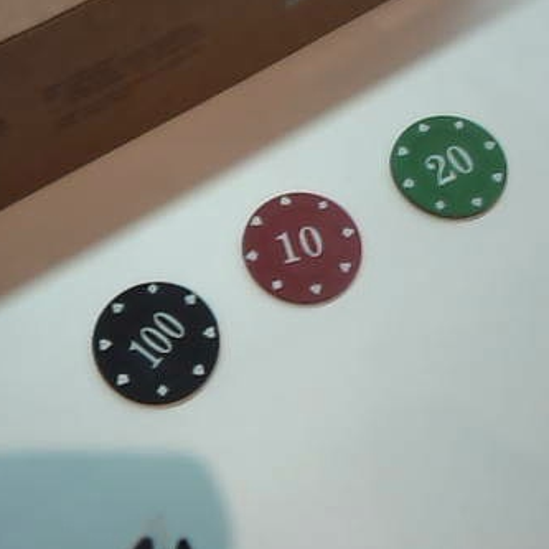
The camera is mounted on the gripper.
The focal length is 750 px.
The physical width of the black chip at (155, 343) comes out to 3.8 cm.
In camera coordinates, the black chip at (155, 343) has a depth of 22.6 cm.
